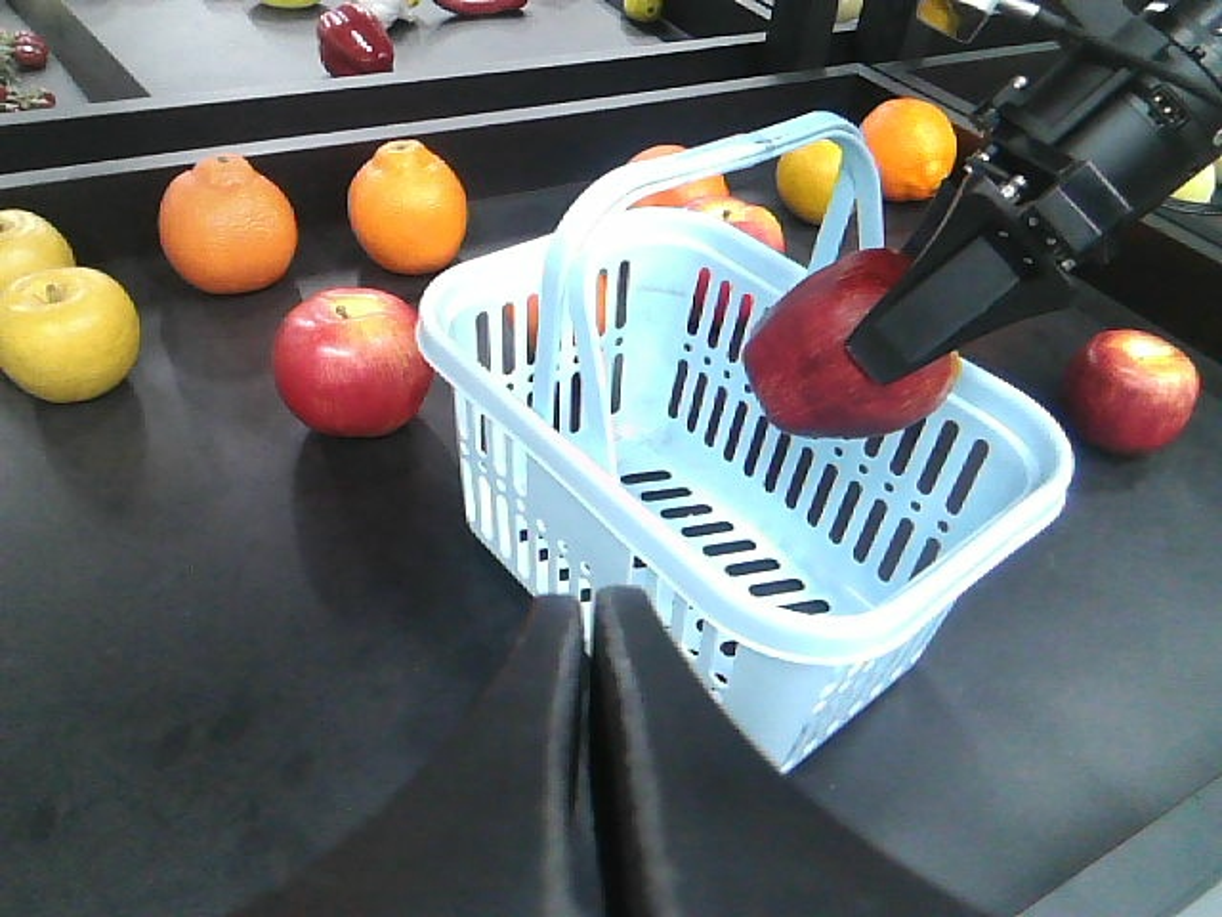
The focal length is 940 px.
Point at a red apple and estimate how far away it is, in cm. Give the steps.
Position in the image: (350, 367)
Edge pixels: (354, 287), (354, 436)
Apparent size = 436 - 287 = 149 px
Actual size ≈ 9.2 cm
Distance = focal length × actual size / apparent size = 940 × 9.2 / 149 = 58.0 cm
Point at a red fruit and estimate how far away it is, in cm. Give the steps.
Position in the image: (812, 390)
Edge pixels: (807, 277), (885, 433)
Apparent size = √((885 - 807)² + (433 - 277)²) = 174 px
Actual size ≈ 7.0 cm
Distance = focal length × actual size / apparent size = 940 × 7.0 / 174 = 37.8 cm
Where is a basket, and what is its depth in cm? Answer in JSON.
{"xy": [804, 562], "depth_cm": 53.6}
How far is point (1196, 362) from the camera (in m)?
0.73
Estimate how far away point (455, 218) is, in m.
0.72
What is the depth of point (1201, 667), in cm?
50.3
